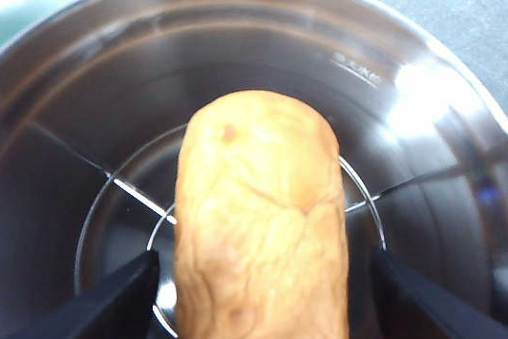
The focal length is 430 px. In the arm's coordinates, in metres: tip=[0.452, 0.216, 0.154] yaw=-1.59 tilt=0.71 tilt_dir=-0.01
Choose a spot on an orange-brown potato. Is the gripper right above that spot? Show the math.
Orange-brown potato: pixel (262, 238)
Spot straight below the gripper: (267, 262)
Gap right in the image ≈ -0.001 m
Gap up in the image ≈ 0.003 m
Image right, in the arm's axes = (cos(yaw), sin(yaw)) = (cos(-1.59), sin(-1.59)) = (-0.019, -1.000)
Image up, in the arm's axes = (-sin(yaw), cos(yaw)) = (1.000, -0.019)
Move = gap right * image right + gap up * image up = -0.001 * (-0.019, -1.000) + 0.003 * (1.000, -0.019) = (0.003, 0.001) m
Goal = tip + move = (0.452, 0.216) + (0.003, 0.001) = (0.455, 0.217) m
Distance to move = sqrt(0.003^2 + 0.001^2) = 0.003 m
Lined up (within 0.02 m)? 0.003 < 0.02, so yes
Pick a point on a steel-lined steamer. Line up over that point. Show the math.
Steel-lined steamer: pixel (409, 56)
Spot straight below the gripper: (267, 262)
Gap right in the image ≈ 0.036 m
Gap up in the image ≈ 0.050 m
Image right, in the arm's axes = (cos(yaw), sin(yaw)) = (cos(-1.59), sin(-1.59)) = (-0.019, -1.000)
Image up, in the arm's axes = (-sin(yaw), cos(yaw)) = (1.000, -0.019)
Move = gap right * image right + gap up * image up = 0.036 * (-0.019, -1.000) + 0.050 * (1.000, -0.019) = (0.049, -0.037) m
Goal = tip + move = (0.452, 0.216) + (0.049, -0.037) = (0.501, 0.179) m
Distance to move = sqrt(0.049^2 + (-0.037)^2) = 0.061 m
Lined up to begin with (within 0.02 m)? 0.061 >= 0.02, so no
